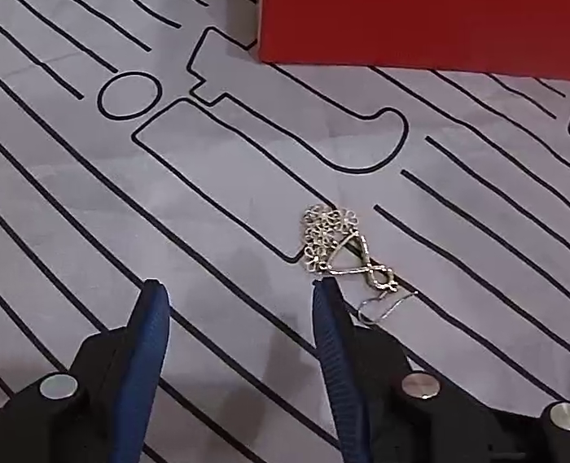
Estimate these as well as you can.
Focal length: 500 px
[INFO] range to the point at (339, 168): 0.18 meters.
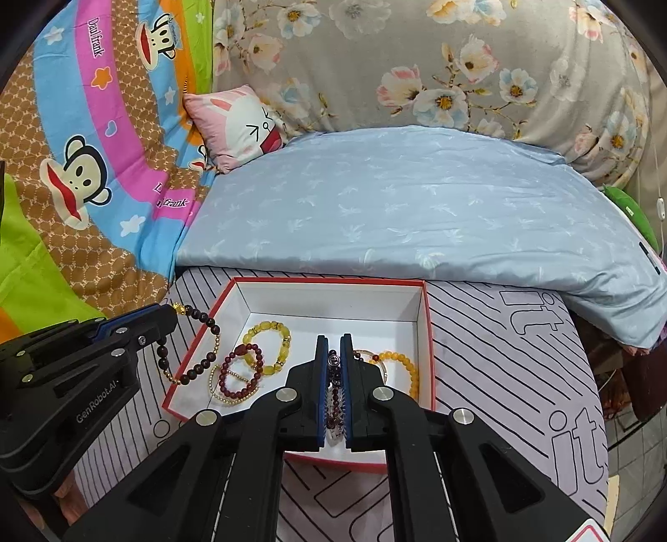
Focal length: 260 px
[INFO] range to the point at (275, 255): 0.38 meters.
